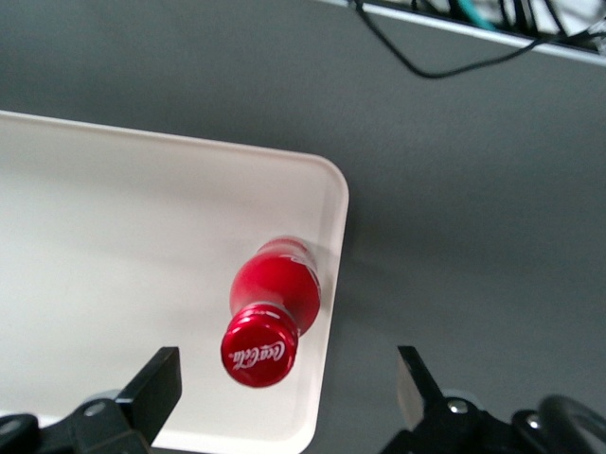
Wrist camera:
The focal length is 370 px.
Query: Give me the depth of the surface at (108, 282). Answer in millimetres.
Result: Around 300 millimetres.
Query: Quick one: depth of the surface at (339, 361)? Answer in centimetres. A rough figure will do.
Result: 31 centimetres from the camera.
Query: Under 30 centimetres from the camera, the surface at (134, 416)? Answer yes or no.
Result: yes
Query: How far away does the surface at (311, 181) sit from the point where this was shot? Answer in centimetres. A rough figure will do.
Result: Depth: 30 centimetres.
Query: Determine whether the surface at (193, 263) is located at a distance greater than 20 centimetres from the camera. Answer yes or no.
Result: yes
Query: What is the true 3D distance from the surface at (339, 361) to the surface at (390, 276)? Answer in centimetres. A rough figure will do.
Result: Straight line: 8 centimetres.
